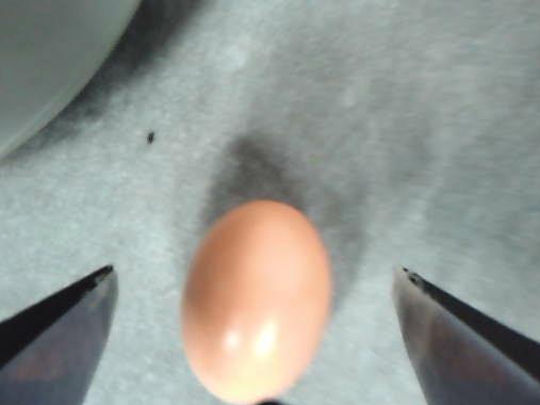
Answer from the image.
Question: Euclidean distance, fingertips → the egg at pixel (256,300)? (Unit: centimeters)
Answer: 0.9

